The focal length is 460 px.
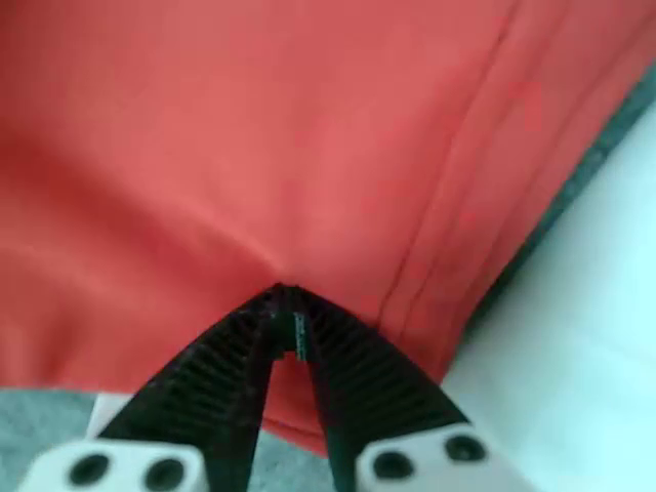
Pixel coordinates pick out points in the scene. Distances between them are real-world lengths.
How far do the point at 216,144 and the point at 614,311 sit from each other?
97mm

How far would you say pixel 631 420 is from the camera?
109mm

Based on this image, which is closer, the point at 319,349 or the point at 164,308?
the point at 319,349

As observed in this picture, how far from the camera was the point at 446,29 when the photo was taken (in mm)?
96

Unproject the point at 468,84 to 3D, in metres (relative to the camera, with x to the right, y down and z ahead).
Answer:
(0.031, -0.033, 0.100)

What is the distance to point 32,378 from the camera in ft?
0.453

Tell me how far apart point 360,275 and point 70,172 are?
0.078 metres

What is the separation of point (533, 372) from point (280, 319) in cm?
6.3

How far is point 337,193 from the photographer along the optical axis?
4.46 inches

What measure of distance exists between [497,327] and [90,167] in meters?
0.110

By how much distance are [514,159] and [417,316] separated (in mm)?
47

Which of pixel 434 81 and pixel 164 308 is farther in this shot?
pixel 164 308

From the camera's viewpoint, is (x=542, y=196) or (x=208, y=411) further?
(x=542, y=196)

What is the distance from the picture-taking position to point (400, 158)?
10.8 cm

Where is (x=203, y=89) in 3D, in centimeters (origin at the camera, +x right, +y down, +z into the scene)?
(-2.7, -3.5, 10.8)

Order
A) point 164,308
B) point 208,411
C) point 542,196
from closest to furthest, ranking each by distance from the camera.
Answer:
point 208,411 → point 542,196 → point 164,308

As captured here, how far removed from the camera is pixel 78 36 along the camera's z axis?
10.2 cm

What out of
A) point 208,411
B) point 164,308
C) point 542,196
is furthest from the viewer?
point 164,308

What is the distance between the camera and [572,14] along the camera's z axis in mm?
92

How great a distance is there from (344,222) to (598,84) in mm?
62

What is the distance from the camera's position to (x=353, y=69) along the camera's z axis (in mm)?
102

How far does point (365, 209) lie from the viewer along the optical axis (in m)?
0.114

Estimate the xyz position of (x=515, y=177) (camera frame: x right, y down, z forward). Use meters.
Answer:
(0.044, -0.014, 0.106)
